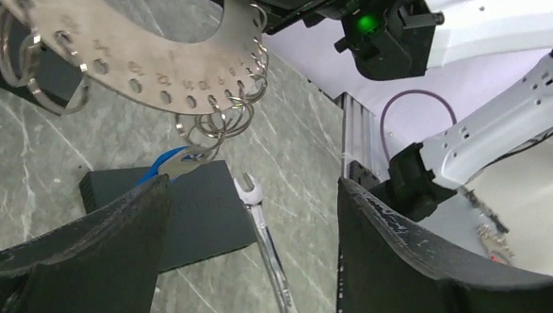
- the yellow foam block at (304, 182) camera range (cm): Yellow foam block not visible.
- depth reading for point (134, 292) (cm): 11.0
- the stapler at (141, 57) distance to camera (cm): No stapler visible.
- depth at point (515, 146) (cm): 48.6
